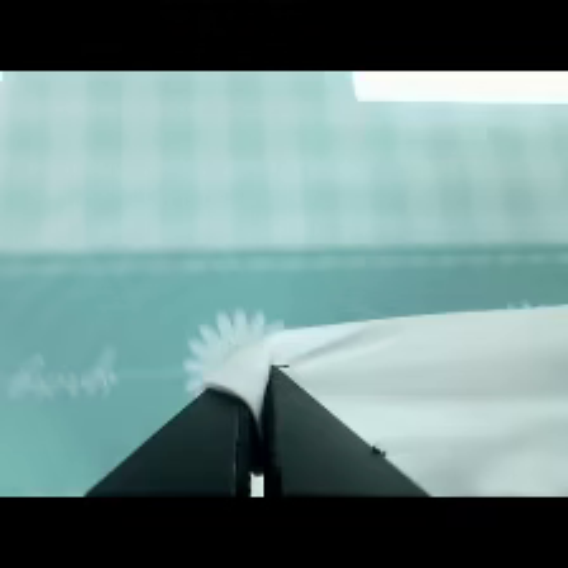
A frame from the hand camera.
Guess how far the spot at pixel x=262, y=92 is from the lens. Use m.
approximately 0.698 metres
From where this photo was taken, how far away is the spot at pixel x=490, y=292? Use m.
approximately 0.652 metres
depth of the spot at pixel x=122, y=272
Use m.
approximately 0.605 metres
Would you say the spot at pixel x=505, y=221 is behind the spot at pixel x=87, y=368, depth-wise, from the camera's view? Answer yes or no.
yes
Give me the depth of the spot at pixel x=277, y=244. Use m.
approximately 0.637 metres
Between the spot at pixel x=122, y=272 and the spot at pixel x=87, y=368, what's the distance? Use m.
approximately 0.100 metres
i need the depth for the spot at pixel x=528, y=229
Use m.
approximately 0.683 metres
